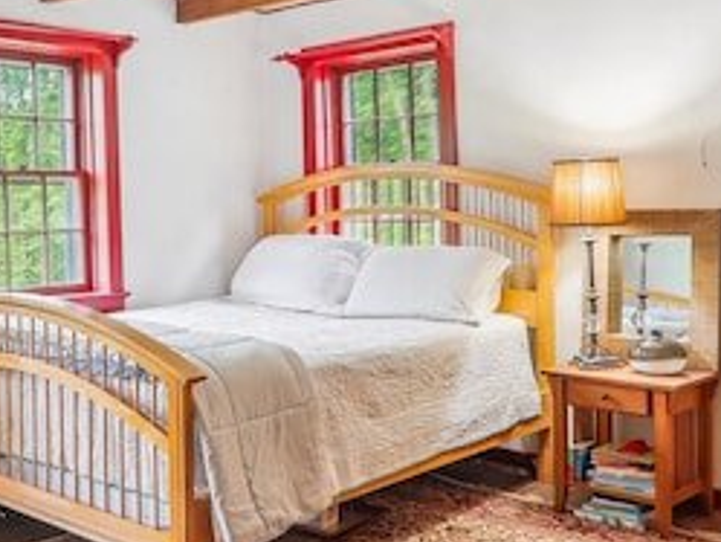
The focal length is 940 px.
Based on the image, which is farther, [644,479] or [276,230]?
[276,230]

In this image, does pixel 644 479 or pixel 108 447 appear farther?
pixel 644 479

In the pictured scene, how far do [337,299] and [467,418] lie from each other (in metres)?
0.92

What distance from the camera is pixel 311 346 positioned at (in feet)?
10.8

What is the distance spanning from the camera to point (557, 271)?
4.14 m

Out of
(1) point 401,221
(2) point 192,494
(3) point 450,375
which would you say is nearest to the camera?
(2) point 192,494

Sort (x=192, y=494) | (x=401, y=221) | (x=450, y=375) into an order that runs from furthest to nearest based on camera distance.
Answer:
(x=401, y=221) → (x=450, y=375) → (x=192, y=494)

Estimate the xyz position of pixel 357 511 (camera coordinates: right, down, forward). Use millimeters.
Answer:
(-35, 901, 3692)

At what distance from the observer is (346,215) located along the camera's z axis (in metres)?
4.69

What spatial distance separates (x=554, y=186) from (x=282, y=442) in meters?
1.62

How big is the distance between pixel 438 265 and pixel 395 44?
1148 mm

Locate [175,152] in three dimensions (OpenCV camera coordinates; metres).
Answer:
(-0.93, -0.59, 4.58)

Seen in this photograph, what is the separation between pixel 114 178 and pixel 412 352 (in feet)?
5.61

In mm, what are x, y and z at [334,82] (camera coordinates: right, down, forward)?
(-147, -970, 4829)

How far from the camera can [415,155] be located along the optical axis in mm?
4579

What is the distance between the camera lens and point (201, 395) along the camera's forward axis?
2.53m

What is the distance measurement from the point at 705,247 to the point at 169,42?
8.32 feet

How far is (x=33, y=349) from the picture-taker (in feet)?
9.36

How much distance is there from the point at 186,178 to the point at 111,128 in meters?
0.55

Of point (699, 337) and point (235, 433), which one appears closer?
point (235, 433)

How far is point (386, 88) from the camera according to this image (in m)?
4.68

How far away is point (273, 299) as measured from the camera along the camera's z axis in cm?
445

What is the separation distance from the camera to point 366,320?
157 inches
